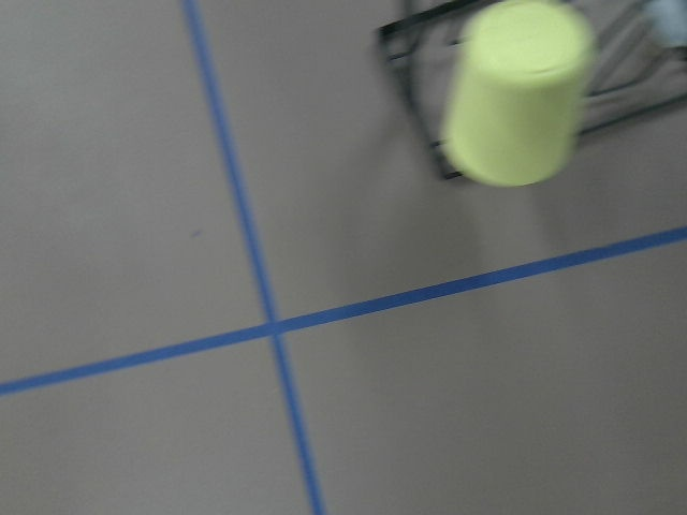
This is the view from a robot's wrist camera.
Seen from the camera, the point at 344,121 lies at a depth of 0.41m.
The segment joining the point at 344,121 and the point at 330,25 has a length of 0.08m.
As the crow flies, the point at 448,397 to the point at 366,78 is 0.27m.
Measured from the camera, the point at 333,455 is 0.40m away.
